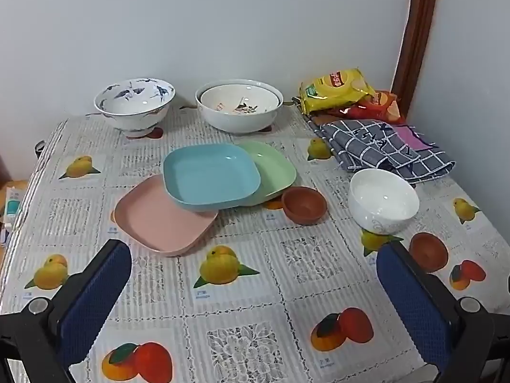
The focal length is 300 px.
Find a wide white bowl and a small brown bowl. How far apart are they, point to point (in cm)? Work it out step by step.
Wide white bowl: at (236, 105), depth ≈ 71.9 cm
Small brown bowl: at (303, 204), depth ≈ 47.2 cm
Offset across the image ≈ 24.1 cm
Depth offset = 71.9 - 47.2 = 24.7 cm
Straight-line distance = √(offset across the image² + depth offset²) = √(24.1² + 24.7²) = 34.5 cm
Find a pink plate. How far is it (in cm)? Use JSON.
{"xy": [146, 213], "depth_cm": 43.1}
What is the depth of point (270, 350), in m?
0.284
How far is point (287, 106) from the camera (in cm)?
77.1
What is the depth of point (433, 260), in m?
0.374
